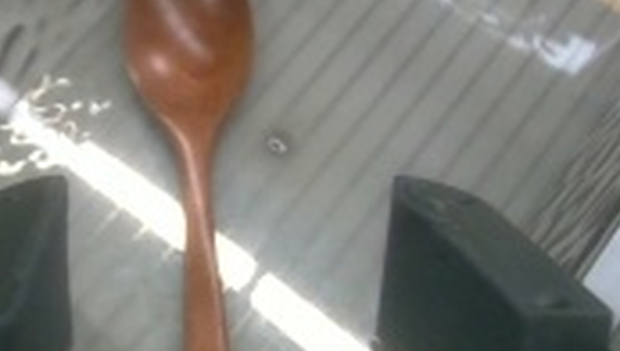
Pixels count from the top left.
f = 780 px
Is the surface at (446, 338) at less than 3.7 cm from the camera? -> no
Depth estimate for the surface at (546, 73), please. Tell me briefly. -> Depth: 27.5 cm.
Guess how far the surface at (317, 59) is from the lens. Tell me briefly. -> 26.4 cm or so.
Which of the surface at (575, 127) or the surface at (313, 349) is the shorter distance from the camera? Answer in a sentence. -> The surface at (313, 349) sits closer.
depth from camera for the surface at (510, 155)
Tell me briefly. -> Approximately 26.3 cm.
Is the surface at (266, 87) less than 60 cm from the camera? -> yes
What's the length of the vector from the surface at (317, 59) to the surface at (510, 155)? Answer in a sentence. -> It comes to 6.8 cm.
